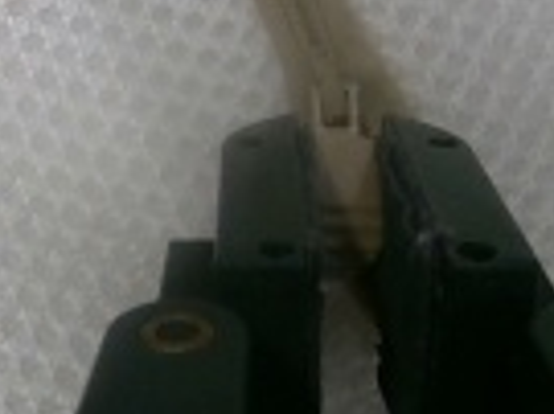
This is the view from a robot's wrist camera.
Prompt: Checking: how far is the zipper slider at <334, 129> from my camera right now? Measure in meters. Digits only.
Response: 0.101

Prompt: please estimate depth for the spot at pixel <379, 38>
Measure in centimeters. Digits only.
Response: 12.4

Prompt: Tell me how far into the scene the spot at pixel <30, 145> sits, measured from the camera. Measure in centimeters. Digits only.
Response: 12.4

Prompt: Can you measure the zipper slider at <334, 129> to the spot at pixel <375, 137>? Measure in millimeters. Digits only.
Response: 5

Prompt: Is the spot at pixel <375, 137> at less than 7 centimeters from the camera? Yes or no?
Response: no

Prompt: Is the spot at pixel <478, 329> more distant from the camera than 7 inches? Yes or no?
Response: no

